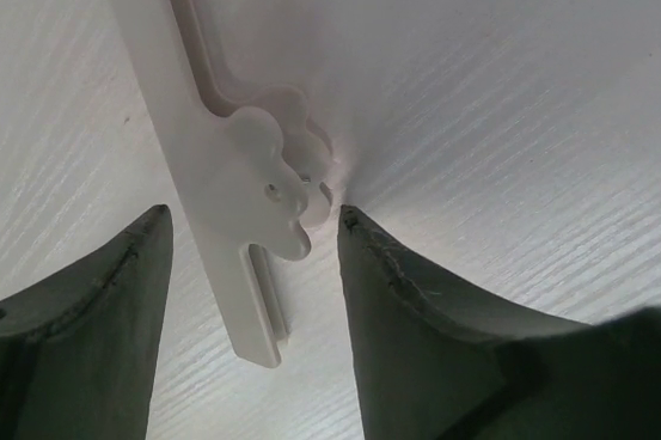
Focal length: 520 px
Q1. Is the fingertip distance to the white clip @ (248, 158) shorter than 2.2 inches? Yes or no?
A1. Yes.

